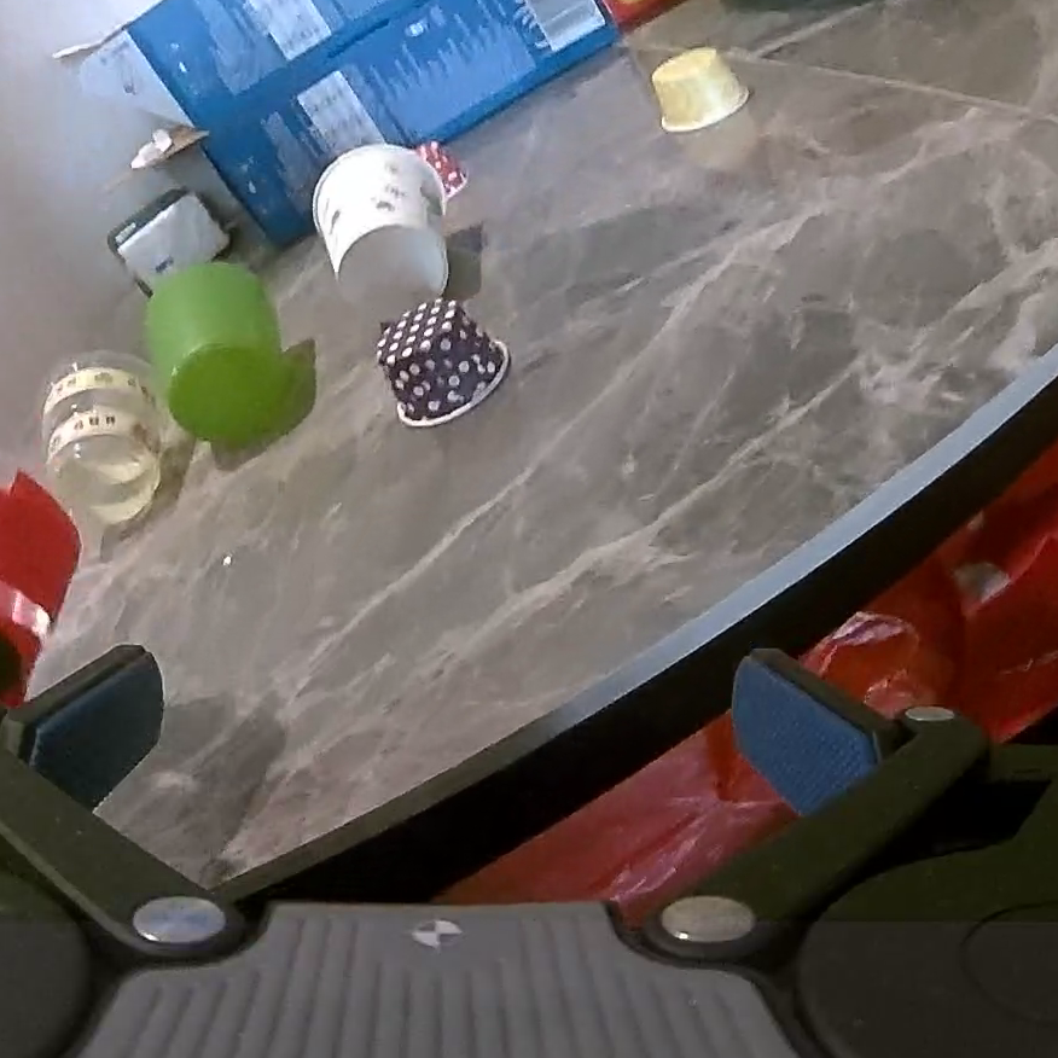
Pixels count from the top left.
To guard the green cup seen at (228, 381) against a sideways collision with the dark dotted cup seen at (443, 364), on which side of the green cup seen at (228, 381) should a bumper go, left or right? Right
Does the green cup seen at (228, 381) sit sideways between the dark dotted cup seen at (443, 364) and the image's right edge? No
